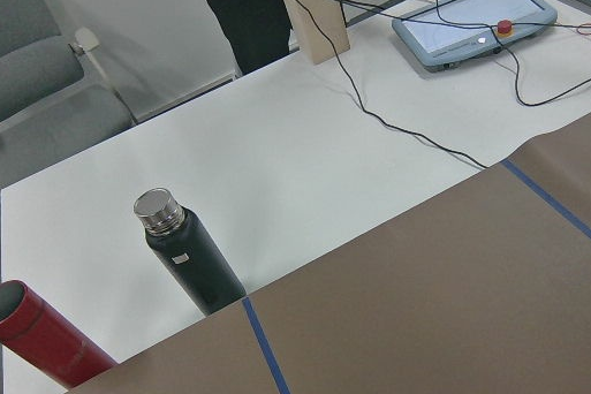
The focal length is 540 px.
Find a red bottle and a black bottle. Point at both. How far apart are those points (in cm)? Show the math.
Red bottle: pixel (43, 334), depth ≈ 61.6 cm
Black bottle: pixel (192, 255), depth ≈ 67.6 cm
Gap across the image ≈ 17.9 cm
Depth gap = 67.6 - 61.6 = 6.0 cm
Straight-line distance = √(gap across the image² + depth gap²) = √(17.9² + 6.0²) = 18.9 cm
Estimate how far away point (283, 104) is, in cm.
113.5
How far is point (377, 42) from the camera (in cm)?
121.4
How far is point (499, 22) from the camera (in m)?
1.075
